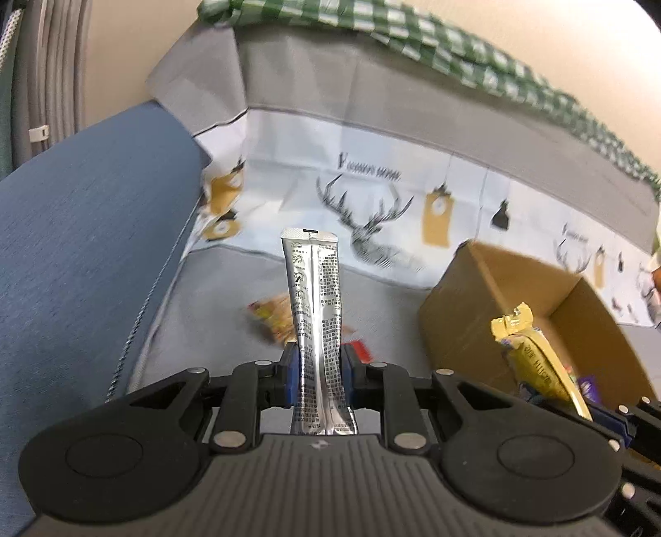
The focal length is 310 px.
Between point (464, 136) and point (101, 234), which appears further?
point (464, 136)

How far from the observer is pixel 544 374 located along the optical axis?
11.1 cm

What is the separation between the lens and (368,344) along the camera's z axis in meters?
0.355

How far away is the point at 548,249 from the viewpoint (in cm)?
62.7

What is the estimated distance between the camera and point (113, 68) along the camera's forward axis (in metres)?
0.518

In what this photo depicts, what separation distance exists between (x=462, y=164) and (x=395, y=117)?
0.550ft

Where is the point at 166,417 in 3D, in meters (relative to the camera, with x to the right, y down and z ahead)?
(-0.039, 0.035, 0.064)

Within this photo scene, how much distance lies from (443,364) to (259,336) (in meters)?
0.212

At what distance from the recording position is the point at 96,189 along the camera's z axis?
0.653 feet

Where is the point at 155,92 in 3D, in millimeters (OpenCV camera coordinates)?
(-272, -301, 382)

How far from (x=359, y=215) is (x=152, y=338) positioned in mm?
411

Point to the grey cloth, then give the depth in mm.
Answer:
[215, 331], 315 mm

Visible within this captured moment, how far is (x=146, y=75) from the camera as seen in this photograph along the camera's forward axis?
550 millimetres

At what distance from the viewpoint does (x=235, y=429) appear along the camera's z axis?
0.209 feet

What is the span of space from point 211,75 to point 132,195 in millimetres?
287

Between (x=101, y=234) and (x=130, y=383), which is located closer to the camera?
(x=101, y=234)

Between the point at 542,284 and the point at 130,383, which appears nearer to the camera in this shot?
the point at 130,383

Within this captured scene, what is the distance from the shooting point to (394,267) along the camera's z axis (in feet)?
1.563
